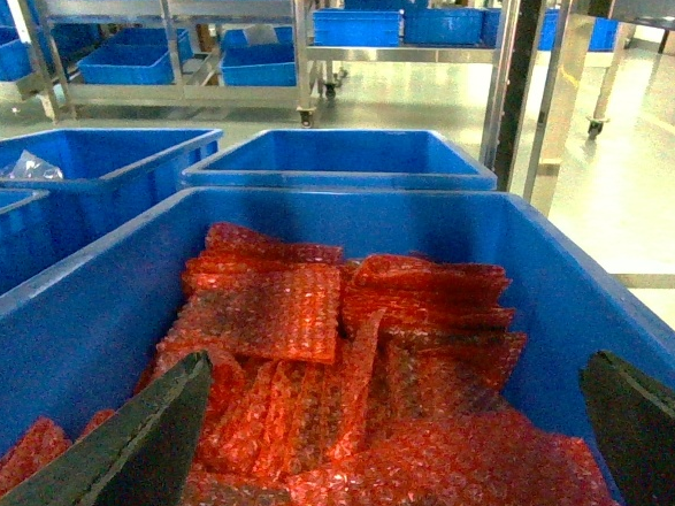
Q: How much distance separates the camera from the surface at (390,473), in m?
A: 0.224 m
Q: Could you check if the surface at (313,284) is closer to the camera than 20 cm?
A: no
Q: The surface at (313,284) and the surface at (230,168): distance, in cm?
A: 31.5 cm
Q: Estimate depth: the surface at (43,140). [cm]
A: 90.1 cm
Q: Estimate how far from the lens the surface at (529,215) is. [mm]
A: 407 mm
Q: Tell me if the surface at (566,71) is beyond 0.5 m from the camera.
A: yes
